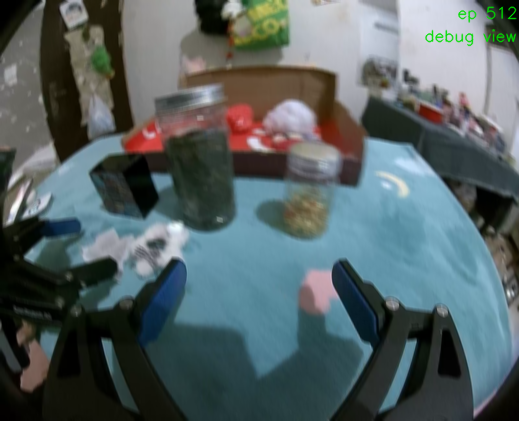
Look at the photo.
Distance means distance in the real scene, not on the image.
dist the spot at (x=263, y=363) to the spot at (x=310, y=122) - 36.6 centimeters.
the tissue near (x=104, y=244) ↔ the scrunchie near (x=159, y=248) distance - 6.3 centimeters.
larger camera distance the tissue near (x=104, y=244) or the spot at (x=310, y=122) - The spot at (x=310, y=122).
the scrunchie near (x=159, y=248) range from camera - 15.3 centimeters.
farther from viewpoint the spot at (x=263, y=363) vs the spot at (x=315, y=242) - The spot at (x=315, y=242).
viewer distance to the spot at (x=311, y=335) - 10.8 centimeters.
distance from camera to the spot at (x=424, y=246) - 15.3 centimeters.
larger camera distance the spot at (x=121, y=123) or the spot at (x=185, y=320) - The spot at (x=121, y=123).
